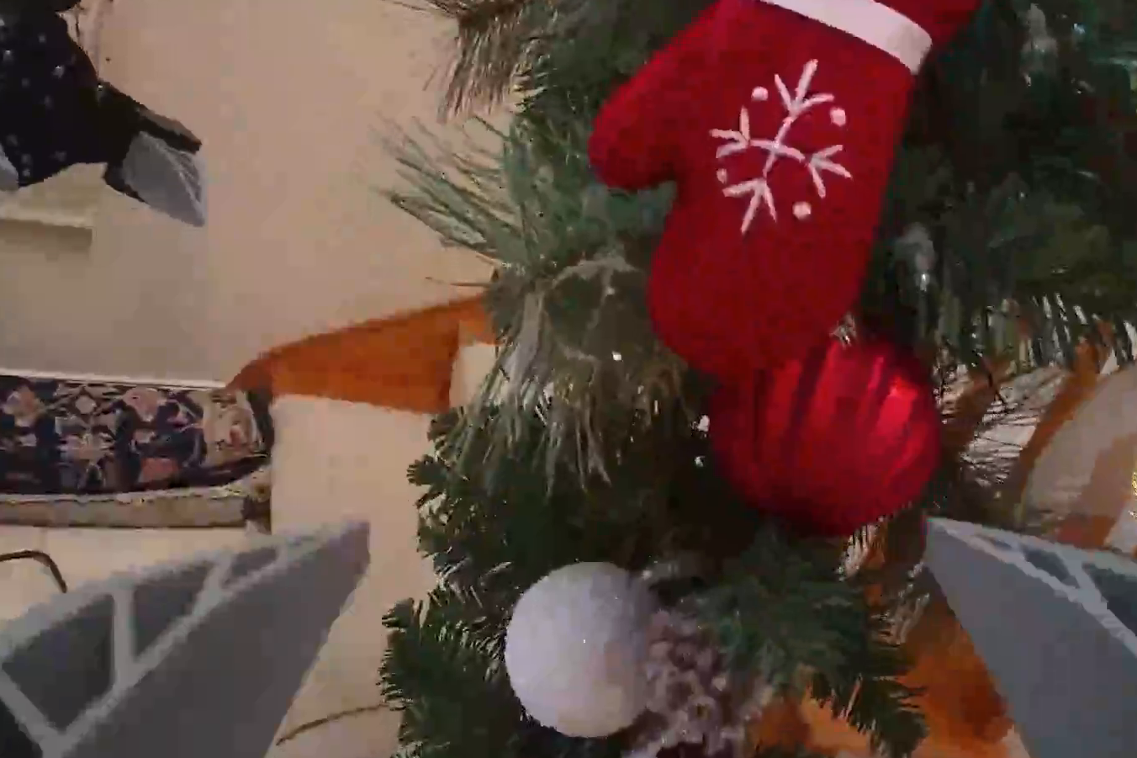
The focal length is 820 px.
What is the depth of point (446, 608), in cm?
46.6
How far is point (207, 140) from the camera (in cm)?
144.5
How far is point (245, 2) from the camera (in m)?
1.38
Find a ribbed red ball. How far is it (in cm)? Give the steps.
Position in the image: (826, 436)
Edge pixels: (730, 481), (935, 397)
Size in pixels = sqrt((935 - 730)**2 + (481 - 397)**2) = 222 px
Actual size ~ 7.0 cm
Distance from the camera = focal length * actual size / size in pixels = 820 * 7.0 / 222 = 25.9 cm
